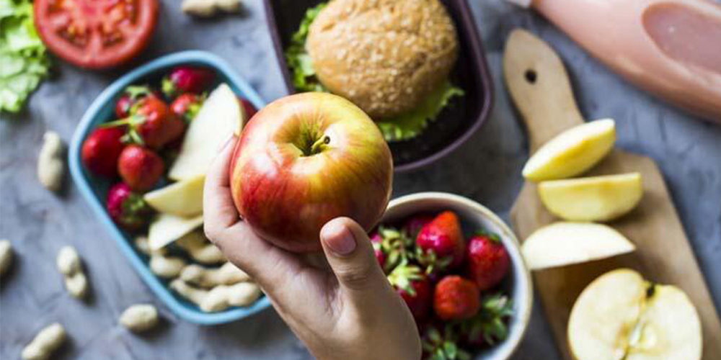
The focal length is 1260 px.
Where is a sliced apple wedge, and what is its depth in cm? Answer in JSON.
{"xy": [573, 244], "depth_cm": 80.2}
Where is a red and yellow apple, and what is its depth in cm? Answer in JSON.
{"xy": [310, 169], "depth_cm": 59.7}
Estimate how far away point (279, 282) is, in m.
0.643
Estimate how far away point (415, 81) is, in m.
0.810
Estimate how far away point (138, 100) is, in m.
0.831
